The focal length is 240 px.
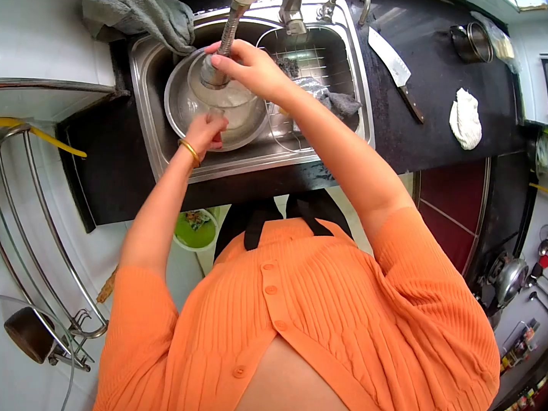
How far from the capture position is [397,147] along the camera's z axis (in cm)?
56.6

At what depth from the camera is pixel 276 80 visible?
28.3 cm

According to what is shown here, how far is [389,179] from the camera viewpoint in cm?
28.7

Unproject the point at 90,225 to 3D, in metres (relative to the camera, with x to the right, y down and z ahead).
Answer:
(-0.543, 0.070, 0.545)

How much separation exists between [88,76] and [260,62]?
365 mm

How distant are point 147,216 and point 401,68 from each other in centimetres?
68.4

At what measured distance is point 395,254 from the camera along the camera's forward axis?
0.770 feet

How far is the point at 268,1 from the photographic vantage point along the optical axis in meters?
0.407

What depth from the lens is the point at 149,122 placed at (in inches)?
19.57

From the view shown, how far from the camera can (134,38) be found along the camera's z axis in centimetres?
39.9

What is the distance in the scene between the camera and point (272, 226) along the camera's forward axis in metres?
0.486

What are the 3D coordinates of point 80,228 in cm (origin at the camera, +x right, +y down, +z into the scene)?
(-55.5, 7.7, 50.8)

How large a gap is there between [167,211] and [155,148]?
0.255 m

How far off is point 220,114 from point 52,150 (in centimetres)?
49.4

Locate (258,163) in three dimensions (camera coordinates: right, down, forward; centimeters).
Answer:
(-3.7, -9.9, 55.7)

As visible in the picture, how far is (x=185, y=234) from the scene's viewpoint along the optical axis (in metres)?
1.175
